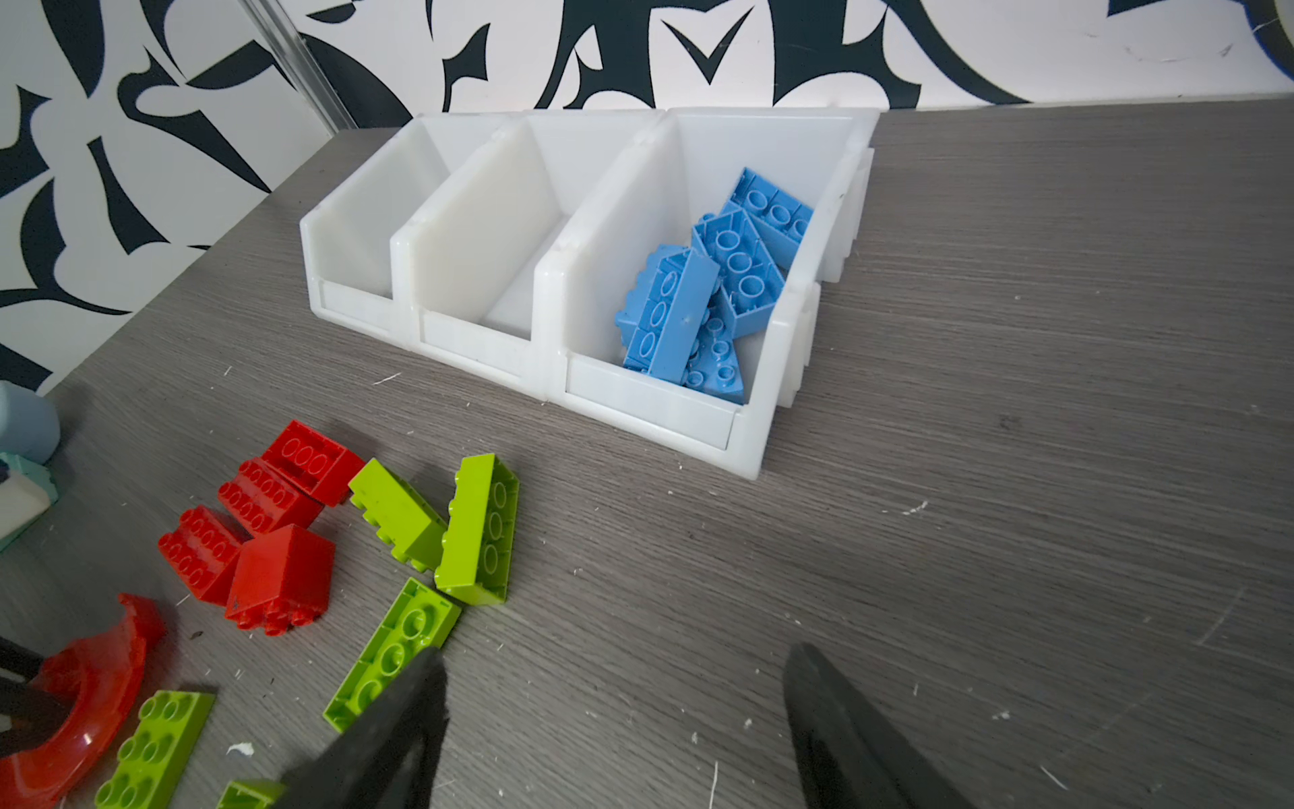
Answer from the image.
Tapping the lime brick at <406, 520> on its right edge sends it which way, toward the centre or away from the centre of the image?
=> Away from the centre.
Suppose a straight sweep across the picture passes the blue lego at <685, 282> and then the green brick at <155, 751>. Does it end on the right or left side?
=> Left.
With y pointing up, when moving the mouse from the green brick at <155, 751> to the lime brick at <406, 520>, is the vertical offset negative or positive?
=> Positive.
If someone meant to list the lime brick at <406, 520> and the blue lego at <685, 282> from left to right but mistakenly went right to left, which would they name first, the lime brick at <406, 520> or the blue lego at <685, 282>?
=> The blue lego.
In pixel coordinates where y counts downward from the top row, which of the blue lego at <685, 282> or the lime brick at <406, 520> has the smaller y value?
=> The blue lego.
